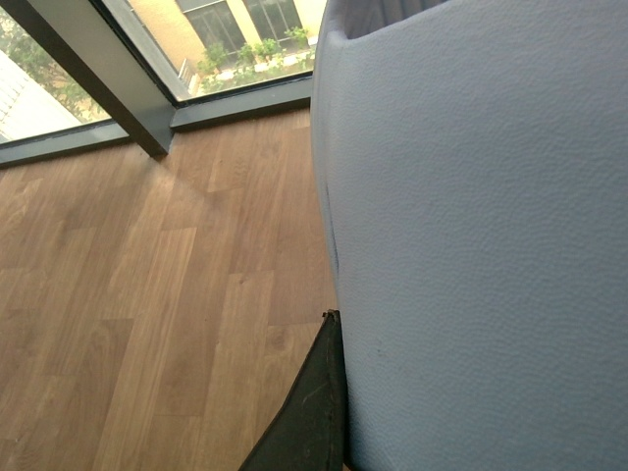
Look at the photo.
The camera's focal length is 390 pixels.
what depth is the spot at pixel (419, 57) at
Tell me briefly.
0.064 m from the camera.
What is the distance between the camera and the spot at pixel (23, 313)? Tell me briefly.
Around 0.935 m.
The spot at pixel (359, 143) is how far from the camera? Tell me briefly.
That's 0.070 m.
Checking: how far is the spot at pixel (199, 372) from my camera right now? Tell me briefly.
Its depth is about 0.699 m.
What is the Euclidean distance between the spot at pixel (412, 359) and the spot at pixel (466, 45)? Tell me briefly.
Estimated: 0.051 m.
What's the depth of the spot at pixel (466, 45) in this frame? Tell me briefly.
I'd say 0.060 m.
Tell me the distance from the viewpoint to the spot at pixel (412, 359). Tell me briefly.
Roughly 0.066 m.
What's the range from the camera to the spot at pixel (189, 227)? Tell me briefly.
0.898 m from the camera.
